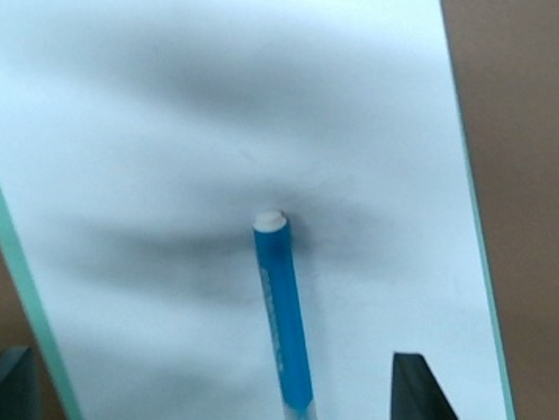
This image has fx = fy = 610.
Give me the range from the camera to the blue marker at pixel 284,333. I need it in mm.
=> about 293 millimetres
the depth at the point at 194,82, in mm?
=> about 262 millimetres
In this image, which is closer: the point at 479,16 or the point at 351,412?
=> the point at 479,16
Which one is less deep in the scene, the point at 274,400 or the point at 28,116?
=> the point at 28,116
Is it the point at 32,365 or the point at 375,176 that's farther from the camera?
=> the point at 375,176
